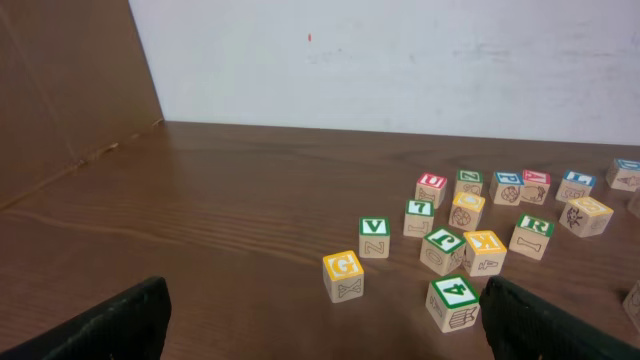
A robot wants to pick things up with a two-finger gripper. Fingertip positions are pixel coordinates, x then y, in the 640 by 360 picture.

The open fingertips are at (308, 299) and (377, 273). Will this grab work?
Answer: Yes

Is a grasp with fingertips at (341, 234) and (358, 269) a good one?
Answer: No

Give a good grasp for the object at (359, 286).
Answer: [[315, 290], [369, 276]]

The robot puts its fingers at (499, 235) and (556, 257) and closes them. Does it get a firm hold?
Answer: Yes

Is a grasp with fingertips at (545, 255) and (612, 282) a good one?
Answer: No

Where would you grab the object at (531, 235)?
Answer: [[502, 232], [557, 253]]

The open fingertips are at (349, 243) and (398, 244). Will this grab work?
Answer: Yes

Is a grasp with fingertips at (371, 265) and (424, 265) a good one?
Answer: No

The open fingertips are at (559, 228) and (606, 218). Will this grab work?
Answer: Yes

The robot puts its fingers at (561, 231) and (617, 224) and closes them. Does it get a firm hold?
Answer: Yes

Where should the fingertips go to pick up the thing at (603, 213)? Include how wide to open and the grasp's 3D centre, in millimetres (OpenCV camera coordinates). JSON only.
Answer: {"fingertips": [[553, 209], [608, 241]], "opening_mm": 61, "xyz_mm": [285, 48, 357]}

